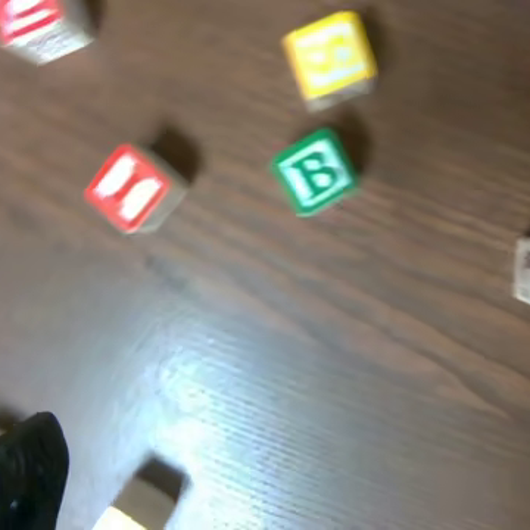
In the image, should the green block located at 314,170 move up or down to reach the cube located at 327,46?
up
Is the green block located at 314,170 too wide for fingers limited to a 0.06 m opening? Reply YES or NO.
NO
